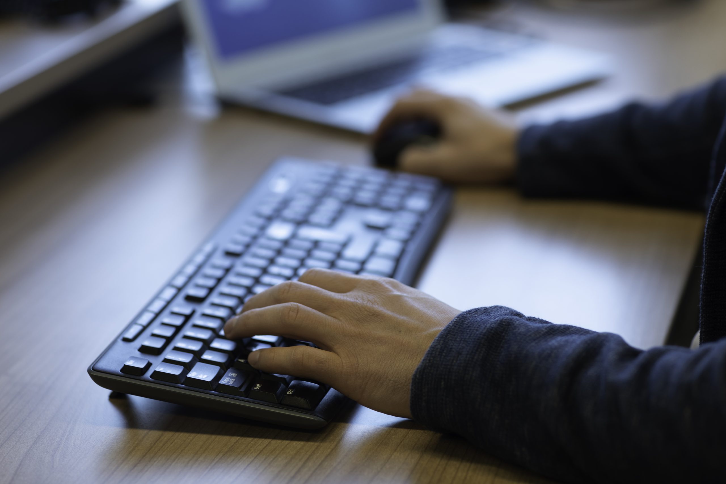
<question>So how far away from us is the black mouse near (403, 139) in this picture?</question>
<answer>0.962 metres</answer>
